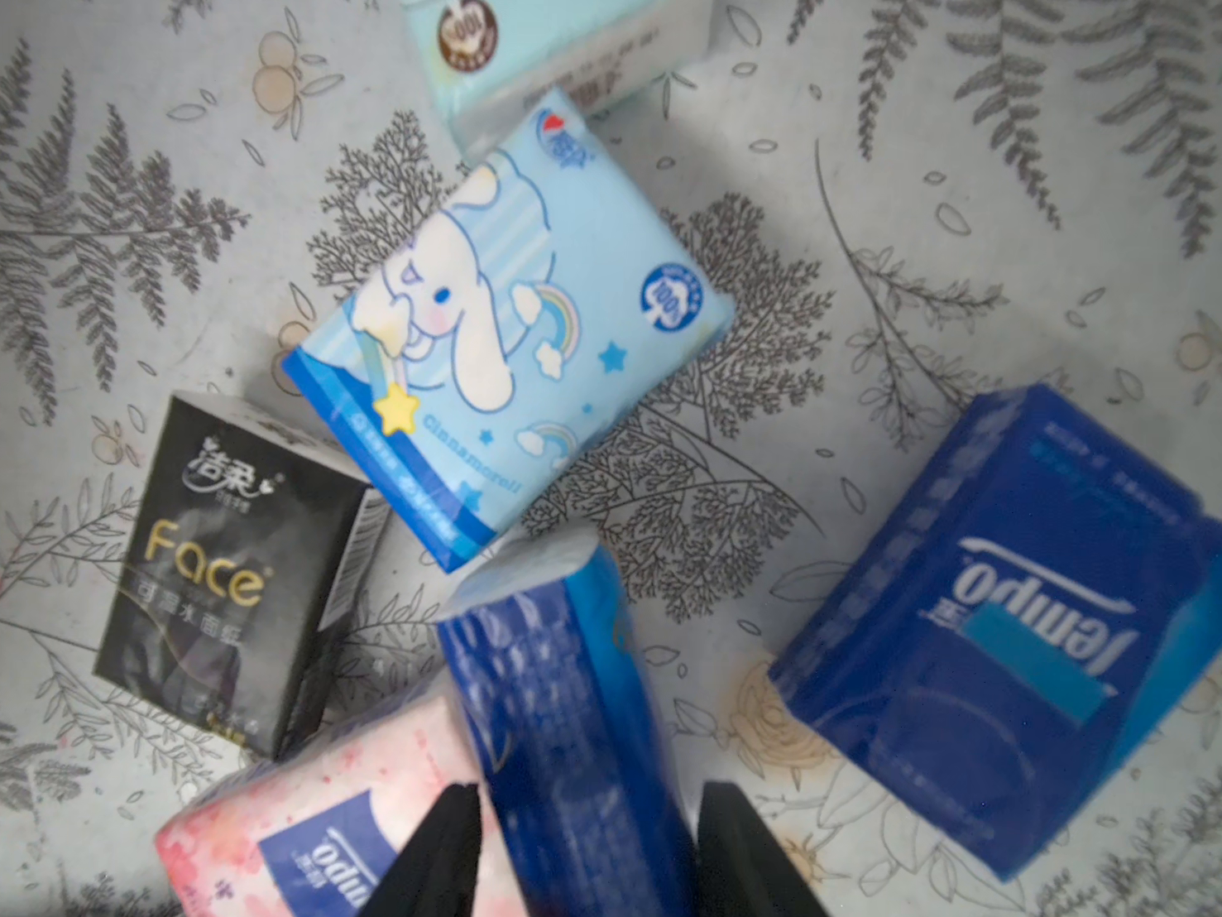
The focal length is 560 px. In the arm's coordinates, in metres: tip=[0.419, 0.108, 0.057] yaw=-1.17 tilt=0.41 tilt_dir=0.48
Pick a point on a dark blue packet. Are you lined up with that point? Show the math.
Dark blue packet: pixel (559, 687)
Where the gripper would land: (592, 814)
Offset right in the image ≈ -0.004 m
Offset up in the image ≈ 0.026 m
Image right, in the arm's axes = (cos(yaw), sin(yaw)) = (cos(-1.17), sin(-1.17)) = (0.390, -0.921)
Image up, in the arm's axes = (-sin(yaw), cos(yaw)) = (0.921, 0.390)
Move = offset right × image right + offset up × image up = -0.004 × (0.390, -0.921) + 0.026 × (0.921, 0.390) = (0.022, 0.014) m
Goal = tip + move = (0.419, 0.108) + (0.022, 0.014) = (0.441, 0.122) m
Distance to move = √(0.022² + 0.014²) = 0.026 m
Lined up (within 0.02 m)? 0.026 ≥ 0.02, so no
